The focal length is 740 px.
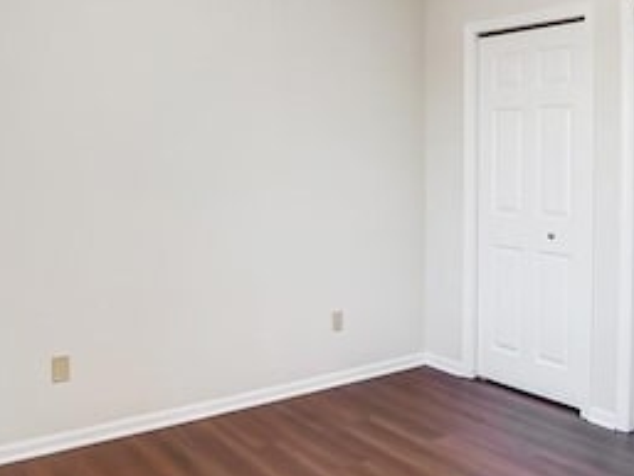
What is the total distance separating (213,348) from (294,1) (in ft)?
6.32

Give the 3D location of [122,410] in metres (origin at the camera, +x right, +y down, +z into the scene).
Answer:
(-0.92, 0.81, 3.73)

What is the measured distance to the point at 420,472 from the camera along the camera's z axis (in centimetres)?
322

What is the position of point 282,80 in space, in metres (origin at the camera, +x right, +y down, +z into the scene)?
(-0.18, -0.88, 4.01)

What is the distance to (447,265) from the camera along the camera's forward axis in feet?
14.9

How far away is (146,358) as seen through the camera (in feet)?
12.4

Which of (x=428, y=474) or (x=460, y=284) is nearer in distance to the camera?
(x=428, y=474)

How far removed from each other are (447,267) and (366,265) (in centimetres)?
52

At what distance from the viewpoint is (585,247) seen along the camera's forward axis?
3.68m

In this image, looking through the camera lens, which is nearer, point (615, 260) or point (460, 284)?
point (615, 260)

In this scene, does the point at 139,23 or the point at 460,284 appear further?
the point at 460,284

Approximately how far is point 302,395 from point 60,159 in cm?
181

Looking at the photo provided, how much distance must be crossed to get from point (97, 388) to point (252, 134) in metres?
1.46

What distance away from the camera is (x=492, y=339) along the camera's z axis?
432 centimetres

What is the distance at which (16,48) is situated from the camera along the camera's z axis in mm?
3305

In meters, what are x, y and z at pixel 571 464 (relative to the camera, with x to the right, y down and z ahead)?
(1.10, 0.96, 3.22)

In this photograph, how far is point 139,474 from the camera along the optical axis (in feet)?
10.9

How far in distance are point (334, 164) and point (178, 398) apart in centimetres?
150

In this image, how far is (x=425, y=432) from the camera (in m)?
3.64

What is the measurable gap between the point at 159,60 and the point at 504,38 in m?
1.91

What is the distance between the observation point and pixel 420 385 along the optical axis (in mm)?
4337
